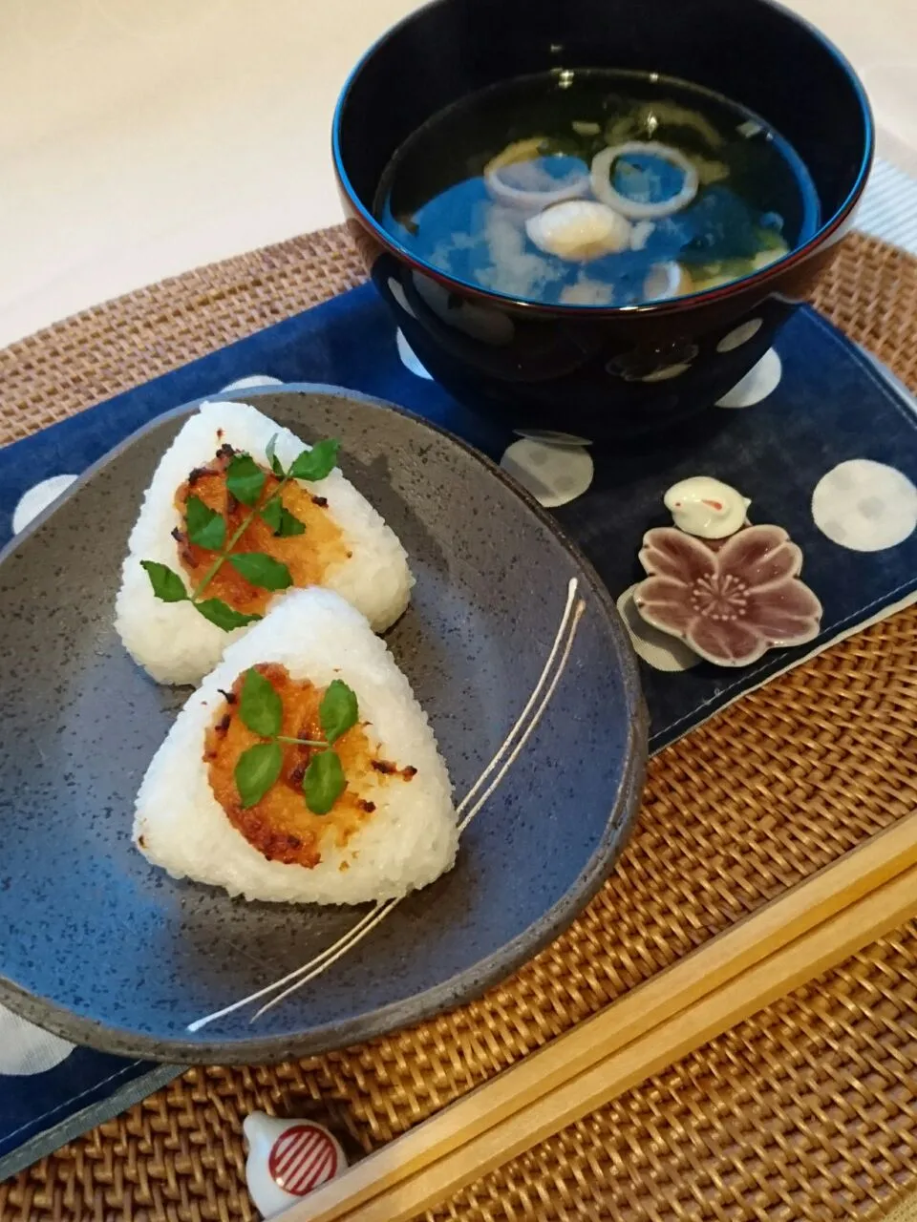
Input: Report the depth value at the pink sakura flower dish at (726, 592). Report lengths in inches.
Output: 13.8 in
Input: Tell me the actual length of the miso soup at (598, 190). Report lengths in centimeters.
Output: 9.9 cm
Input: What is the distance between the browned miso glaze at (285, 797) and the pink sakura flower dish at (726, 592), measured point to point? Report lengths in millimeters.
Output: 106 mm
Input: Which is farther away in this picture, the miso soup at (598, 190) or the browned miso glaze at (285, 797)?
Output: the miso soup
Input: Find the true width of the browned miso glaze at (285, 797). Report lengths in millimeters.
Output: 37 mm
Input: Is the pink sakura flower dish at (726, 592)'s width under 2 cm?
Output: no
